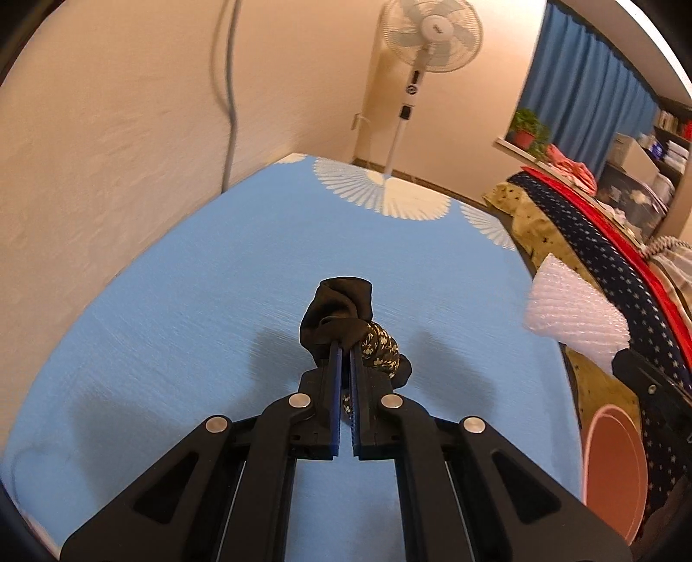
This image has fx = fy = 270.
Can you tell me whether the flowered bow at <346, 320> or pixel <254, 248> is closer to the camera?
Answer:
flowered bow at <346, 320>
Depth of the blue mattress cover at <182, 311> from the viewer, in m?
Answer:
0.180
What's the depth to pixel <450, 298>, in m?
Answer:
0.274
Work out how far pixel <349, 230> is from the camera's viewpoint. (Unit: m)
Answer:
0.328
How far away does pixel <210, 279> sit from the point where this was shot, in m?
Answer:
0.211
Which is farther out, pixel <371, 356> or pixel <223, 376>?
Answer:
pixel <223, 376>
